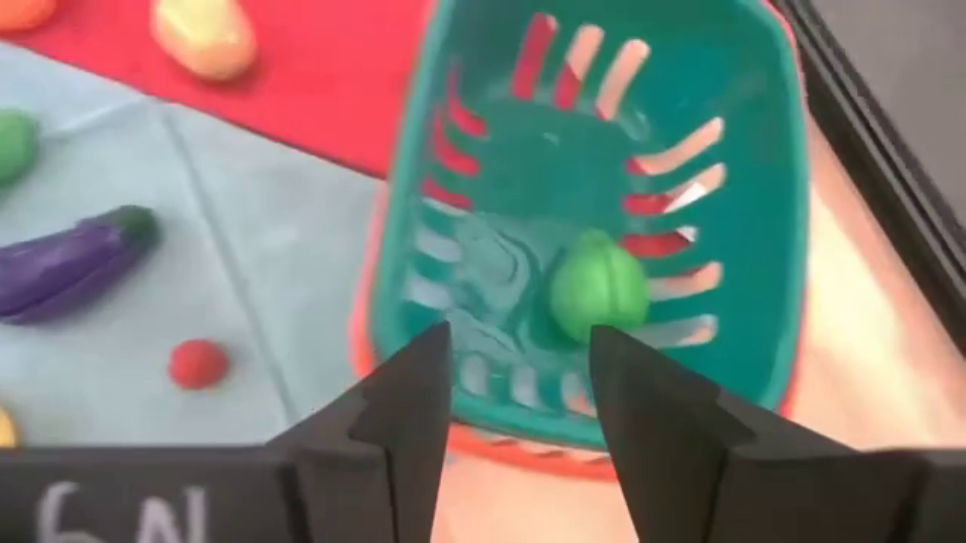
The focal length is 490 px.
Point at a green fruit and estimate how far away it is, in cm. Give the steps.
Location: (598, 285)
Opposite edges: (568, 333), (630, 255)
Size in the image = sqrt((630 - 568)^2 + (333 - 255)^2) = 100 px
True size ≈ 4.9 cm
Depth = focal length * true size / size in the image = 490 * 4.9 / 100 = 24.0 cm
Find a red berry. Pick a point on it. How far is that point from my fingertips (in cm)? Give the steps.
Where the fingertips would meet: pixel (528, 352), depth ≈ 10.9 cm
Red berry: pixel (199, 359), depth ≈ 22.3 cm
Forward = object depth - fingertip depth = 22.3 - 10.9 = 11.4 cm
Right of the fingertips ≈ -14.0 cm
Down from the fingertips ≈ 2.3 cm
Straight-line distance = sqrt(forward^2 + right^2 + down^2) = sqrt(11.4^2 + (-14.0)^2 + 2.3^2) = 18.2 cm
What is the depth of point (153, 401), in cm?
22.9
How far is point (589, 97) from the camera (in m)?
0.301
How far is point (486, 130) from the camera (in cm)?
28.8
